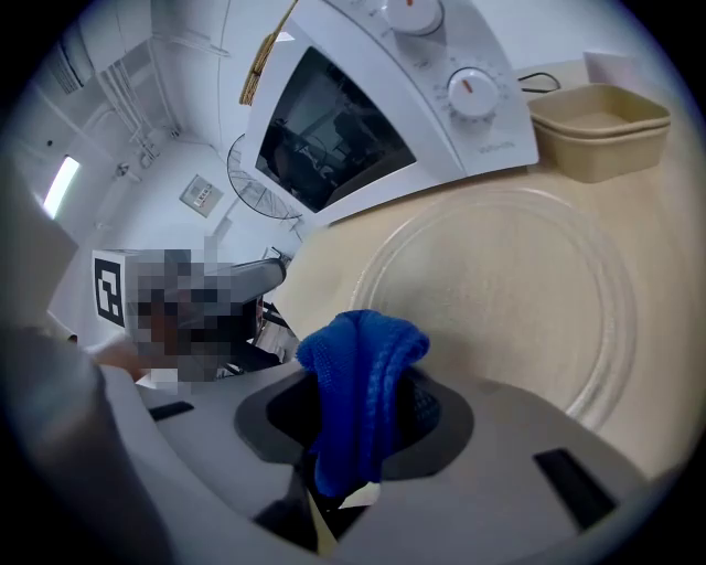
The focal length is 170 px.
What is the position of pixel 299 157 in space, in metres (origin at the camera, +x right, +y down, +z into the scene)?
(-0.090, -0.192, 0.225)

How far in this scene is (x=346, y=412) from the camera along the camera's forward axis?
0.216ft

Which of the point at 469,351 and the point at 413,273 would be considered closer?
the point at 469,351

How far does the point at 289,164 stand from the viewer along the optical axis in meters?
0.248

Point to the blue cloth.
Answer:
[356,340]

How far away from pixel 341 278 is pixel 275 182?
0.258 m

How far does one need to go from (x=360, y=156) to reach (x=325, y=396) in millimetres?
248

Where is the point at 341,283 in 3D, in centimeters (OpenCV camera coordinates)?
(-2.2, 0.8, 25.4)

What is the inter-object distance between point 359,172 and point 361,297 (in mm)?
176

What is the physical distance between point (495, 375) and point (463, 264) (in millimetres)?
90

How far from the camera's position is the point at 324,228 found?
1.445 ft

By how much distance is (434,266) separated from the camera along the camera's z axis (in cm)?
15.1

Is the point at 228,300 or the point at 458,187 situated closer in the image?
the point at 228,300

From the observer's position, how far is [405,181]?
196mm

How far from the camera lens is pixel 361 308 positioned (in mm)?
188

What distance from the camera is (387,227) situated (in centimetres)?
23.7

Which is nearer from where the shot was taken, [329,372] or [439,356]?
[329,372]

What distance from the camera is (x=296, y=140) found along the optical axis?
0.196m

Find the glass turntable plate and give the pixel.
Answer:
[495, 286]
